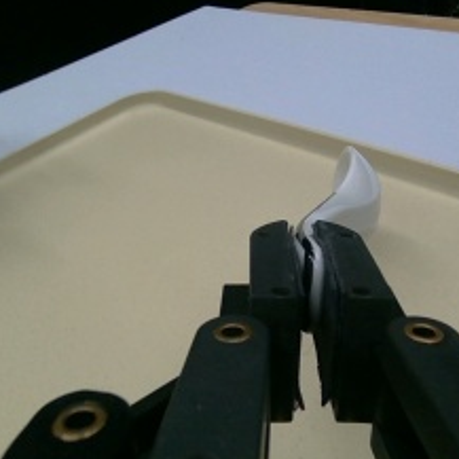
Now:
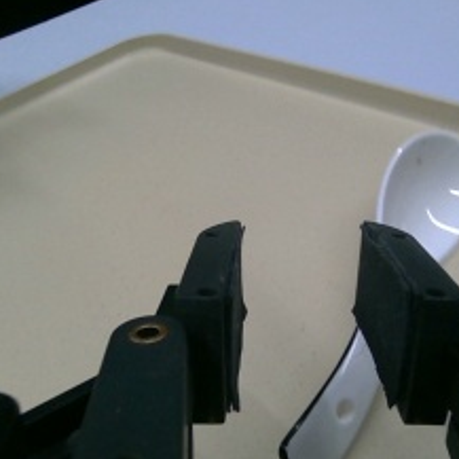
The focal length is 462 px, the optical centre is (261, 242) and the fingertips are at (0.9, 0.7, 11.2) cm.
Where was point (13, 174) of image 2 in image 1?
[18, 232]
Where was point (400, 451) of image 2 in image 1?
out of view
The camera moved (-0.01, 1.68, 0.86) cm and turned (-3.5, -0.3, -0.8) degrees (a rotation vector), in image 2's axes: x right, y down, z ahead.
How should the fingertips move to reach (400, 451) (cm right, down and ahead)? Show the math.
Same point in image 1: out of view, so can't triangulate
Depth by eye ≈ 13.0 cm
Right of the camera = (x − centre x) × depth / focal length = (400 − 261) × 13.0 / 462 = 3.9 cm
Down from the camera = (y − centre y) × depth / focal length = (451 − 242) × 13.0 / 462 = 5.9 cm
Offset = (right, down, depth) − fingertips = (3.9, 5.9, 13.0) − (0.9, 0.7, 11.2) = (3.0, 5.2, 1.8) cm
Would closing now pinch that exact spot? no
